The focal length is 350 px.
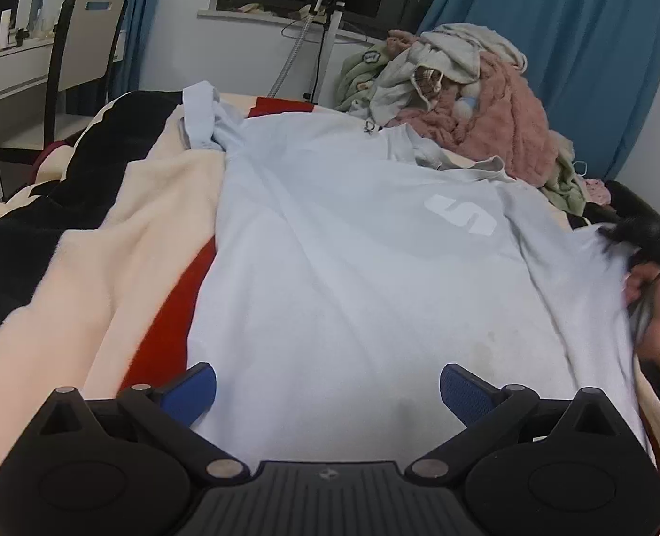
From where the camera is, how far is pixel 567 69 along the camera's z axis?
1.250m

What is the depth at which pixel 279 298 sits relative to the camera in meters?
0.216

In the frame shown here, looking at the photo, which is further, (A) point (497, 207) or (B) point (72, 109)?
(B) point (72, 109)

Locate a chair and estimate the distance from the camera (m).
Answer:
(86,50), 0.792 m

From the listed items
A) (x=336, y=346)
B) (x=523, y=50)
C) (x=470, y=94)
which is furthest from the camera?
(x=523, y=50)

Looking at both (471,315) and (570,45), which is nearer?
(471,315)

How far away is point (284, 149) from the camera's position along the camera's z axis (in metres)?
0.410

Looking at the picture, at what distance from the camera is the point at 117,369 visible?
0.464 ft

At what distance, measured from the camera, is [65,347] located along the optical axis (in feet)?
0.466

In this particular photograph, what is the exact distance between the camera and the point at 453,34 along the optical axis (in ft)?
3.551

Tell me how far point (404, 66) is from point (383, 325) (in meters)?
1.128

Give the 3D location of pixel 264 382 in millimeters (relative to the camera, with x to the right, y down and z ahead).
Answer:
(-34, 59, 172)

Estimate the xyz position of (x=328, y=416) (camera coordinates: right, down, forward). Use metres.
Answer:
(-0.001, 0.077, 0.170)

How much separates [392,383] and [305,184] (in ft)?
0.778

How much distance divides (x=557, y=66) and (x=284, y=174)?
1784mm

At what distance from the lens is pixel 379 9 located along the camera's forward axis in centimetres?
139.1

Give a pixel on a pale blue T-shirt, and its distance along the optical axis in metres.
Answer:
(349, 247), 0.307 metres

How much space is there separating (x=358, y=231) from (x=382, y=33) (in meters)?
1.567

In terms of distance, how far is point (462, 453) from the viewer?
0.063 meters
